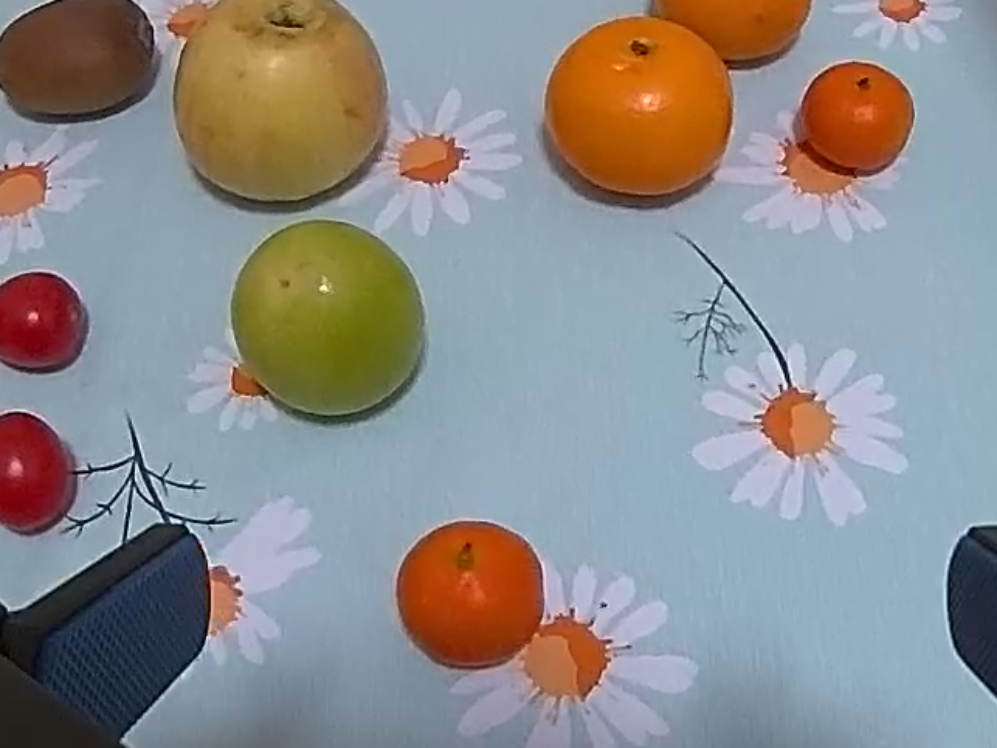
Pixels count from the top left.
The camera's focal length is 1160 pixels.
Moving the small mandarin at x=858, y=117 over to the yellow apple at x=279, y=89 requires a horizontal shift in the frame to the left.
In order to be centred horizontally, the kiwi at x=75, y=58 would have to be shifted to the right.
